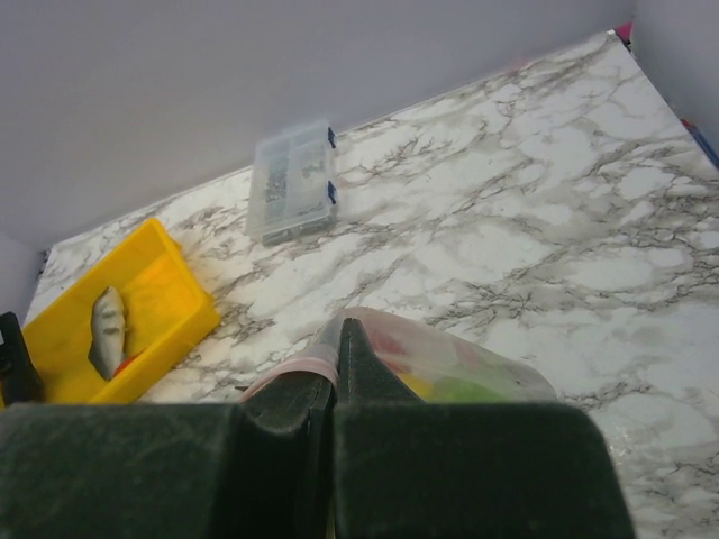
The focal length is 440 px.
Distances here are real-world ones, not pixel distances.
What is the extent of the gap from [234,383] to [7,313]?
0.369m

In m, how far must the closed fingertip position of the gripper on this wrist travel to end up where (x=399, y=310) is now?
0.397

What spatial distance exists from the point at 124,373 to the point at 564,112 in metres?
0.686

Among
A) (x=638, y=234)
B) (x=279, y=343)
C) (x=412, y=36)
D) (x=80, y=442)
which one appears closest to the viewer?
(x=80, y=442)

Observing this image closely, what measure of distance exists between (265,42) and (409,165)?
0.882 feet

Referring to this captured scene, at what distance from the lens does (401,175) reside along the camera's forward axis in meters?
0.653

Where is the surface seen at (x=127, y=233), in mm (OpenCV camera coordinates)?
(-451, -75, 841)

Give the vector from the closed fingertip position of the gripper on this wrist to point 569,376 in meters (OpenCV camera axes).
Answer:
(0.211, 0.085, 0.287)

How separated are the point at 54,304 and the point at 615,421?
78.5 centimetres

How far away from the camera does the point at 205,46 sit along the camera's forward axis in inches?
24.27

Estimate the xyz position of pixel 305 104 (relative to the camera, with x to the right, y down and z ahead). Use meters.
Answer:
(-0.093, -0.271, 0.713)

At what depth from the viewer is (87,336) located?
0.730 metres

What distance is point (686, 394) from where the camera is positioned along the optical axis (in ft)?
1.288

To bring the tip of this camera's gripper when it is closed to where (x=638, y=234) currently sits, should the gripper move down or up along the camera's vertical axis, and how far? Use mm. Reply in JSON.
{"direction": "up", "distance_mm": 61}

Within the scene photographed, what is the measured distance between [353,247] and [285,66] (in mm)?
293

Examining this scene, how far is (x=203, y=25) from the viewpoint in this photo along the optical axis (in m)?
0.591

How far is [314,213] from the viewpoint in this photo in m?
0.636

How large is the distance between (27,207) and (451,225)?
808mm

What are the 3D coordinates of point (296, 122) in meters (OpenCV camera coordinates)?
(-0.112, -0.251, 0.741)

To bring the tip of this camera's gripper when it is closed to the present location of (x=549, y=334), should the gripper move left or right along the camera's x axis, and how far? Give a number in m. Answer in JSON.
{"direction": "right", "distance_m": 0.204}

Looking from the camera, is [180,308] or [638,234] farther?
[180,308]

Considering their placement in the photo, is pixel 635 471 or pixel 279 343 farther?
pixel 279 343

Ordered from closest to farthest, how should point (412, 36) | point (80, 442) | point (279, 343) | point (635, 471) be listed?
point (80, 442) < point (635, 471) < point (279, 343) < point (412, 36)

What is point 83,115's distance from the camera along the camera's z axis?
687mm

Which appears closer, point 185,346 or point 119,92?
point 185,346

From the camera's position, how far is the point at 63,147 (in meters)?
0.733

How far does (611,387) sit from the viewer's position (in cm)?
41.7
